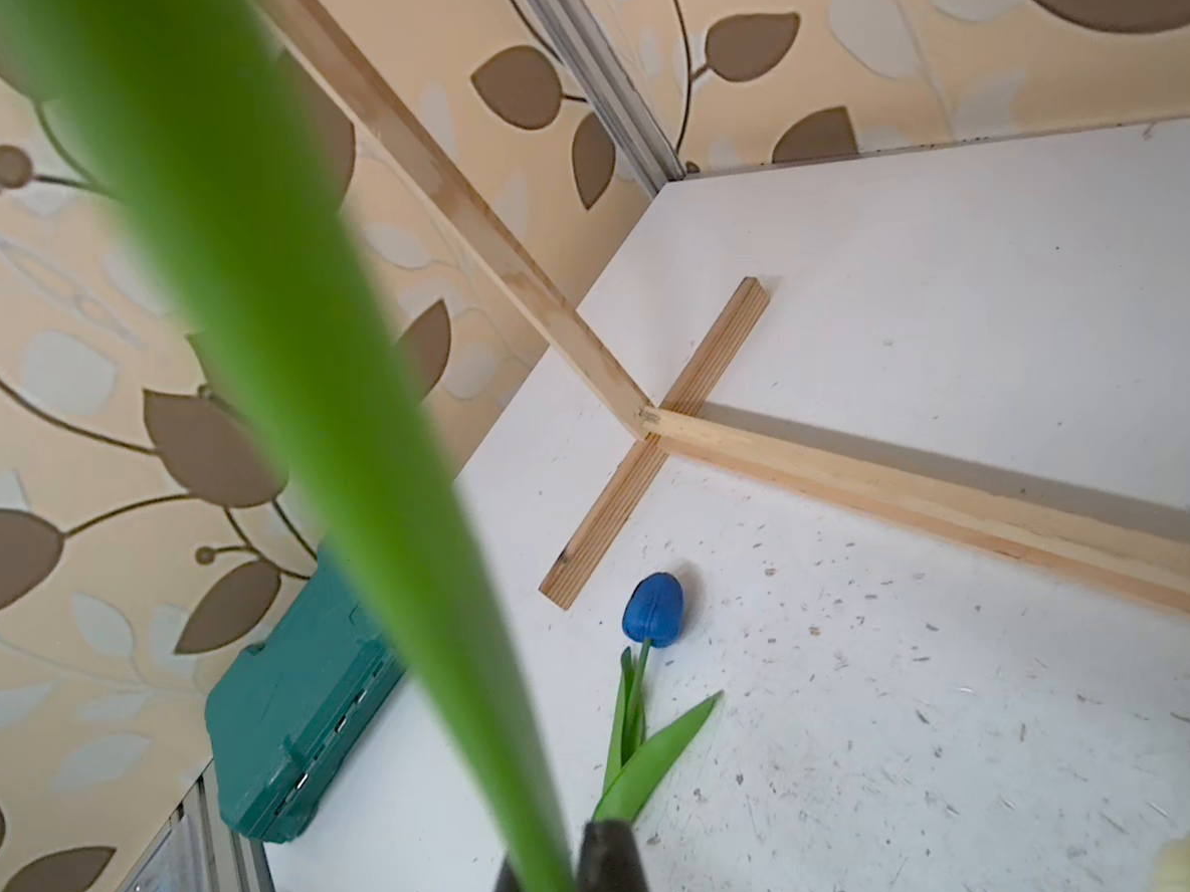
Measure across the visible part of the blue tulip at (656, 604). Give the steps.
Actual span: about 4.1 cm
Opposite edges: (647, 643), (664, 571)
Apparent span = sqrt((664 - 647)^2 + (643 - 571)^2) = 74 px
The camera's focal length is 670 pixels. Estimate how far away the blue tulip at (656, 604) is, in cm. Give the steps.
Depth = focal length * actual span / apparent span = 670 * 4.1 / 74 = 37.1 cm
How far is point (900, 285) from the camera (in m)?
0.432
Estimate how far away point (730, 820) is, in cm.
32.8
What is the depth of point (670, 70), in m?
0.612
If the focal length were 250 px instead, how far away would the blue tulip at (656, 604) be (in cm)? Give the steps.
Depth = focal length * actual span / apparent span = 250 * 4.1 / 74 = 13.9 cm
